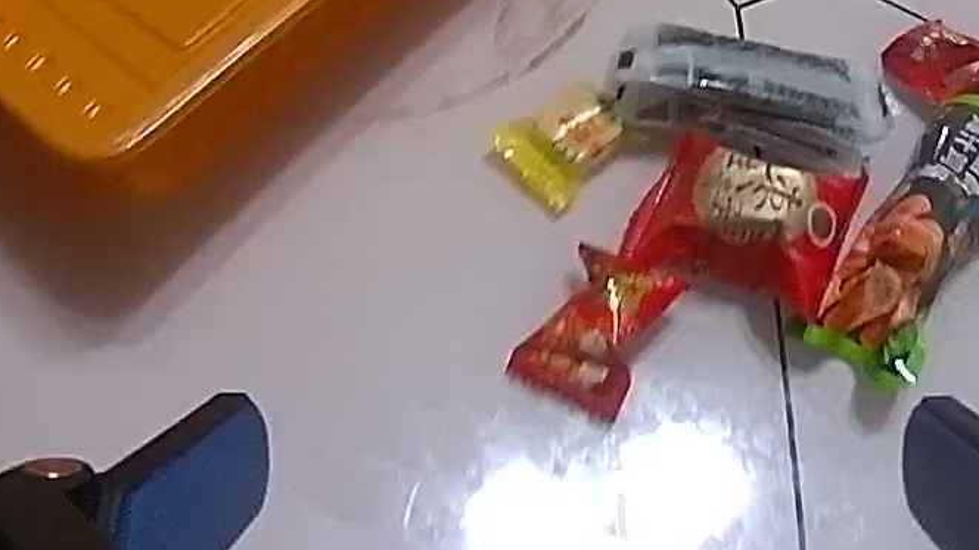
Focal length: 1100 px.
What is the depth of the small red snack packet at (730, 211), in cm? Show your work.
Real size ≈ 5.9 cm
Endpoints: (651, 187), (841, 246)
Size in pixels = √((841 − 651)² + (246 − 187)²) = 199 px
Distance from the camera = focal length × real size ÷ size in pixels = 1100 × 5.9 ÷ 199 = 32.6 cm
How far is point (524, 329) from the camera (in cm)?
31.5
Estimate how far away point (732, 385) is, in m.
0.311
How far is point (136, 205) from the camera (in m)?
0.322
